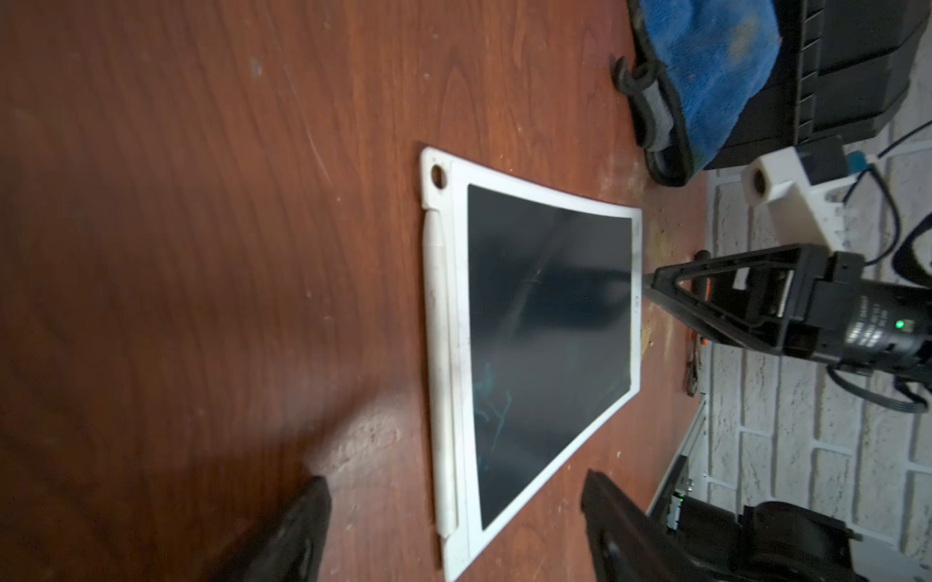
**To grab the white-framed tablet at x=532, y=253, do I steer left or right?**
Right

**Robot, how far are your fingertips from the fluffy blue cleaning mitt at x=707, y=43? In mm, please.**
348 mm

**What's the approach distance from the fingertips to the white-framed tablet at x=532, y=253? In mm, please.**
96 mm

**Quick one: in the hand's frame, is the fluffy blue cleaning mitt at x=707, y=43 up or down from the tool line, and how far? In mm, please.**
Up by 141 mm

